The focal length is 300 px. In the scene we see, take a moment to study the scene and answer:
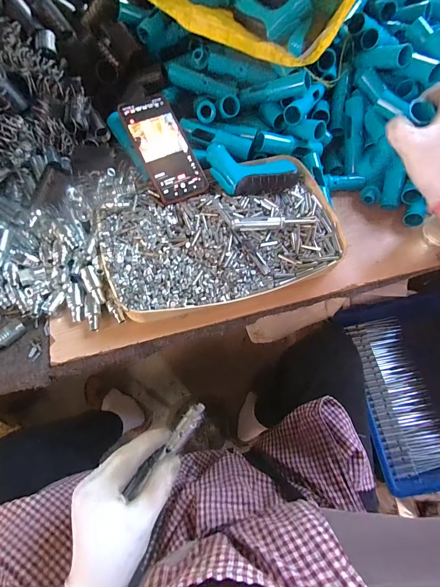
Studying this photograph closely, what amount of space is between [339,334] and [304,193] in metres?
0.28

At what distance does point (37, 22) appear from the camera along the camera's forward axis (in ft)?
1.58

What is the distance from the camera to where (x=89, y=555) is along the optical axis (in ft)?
0.83

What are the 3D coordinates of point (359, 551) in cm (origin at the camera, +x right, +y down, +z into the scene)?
(10.3, 19.2, 22.6)

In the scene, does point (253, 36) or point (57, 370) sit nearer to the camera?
point (57, 370)

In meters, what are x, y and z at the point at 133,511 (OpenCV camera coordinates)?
(-0.076, 0.190, 0.265)

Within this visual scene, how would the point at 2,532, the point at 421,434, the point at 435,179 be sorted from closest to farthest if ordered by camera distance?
the point at 435,179 < the point at 2,532 < the point at 421,434

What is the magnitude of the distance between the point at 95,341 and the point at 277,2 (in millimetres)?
591

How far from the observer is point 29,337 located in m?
0.41

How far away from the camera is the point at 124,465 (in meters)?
0.28

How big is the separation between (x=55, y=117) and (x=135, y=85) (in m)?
0.14

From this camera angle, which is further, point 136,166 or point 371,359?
point 371,359

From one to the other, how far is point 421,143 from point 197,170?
29.0 cm

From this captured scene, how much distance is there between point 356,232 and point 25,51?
57.4cm

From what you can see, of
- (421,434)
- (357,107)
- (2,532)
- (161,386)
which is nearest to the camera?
(2,532)

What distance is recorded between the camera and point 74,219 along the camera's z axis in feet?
1.46

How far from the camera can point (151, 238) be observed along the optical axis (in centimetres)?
41.8

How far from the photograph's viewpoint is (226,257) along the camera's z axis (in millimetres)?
419

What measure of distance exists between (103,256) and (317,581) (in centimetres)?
39.3

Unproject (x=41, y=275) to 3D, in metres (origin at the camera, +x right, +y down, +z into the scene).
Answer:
(-0.249, -0.025, 0.424)

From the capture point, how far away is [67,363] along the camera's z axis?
0.40 m

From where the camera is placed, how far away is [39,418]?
35.50 inches

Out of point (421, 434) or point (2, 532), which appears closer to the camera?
point (2, 532)
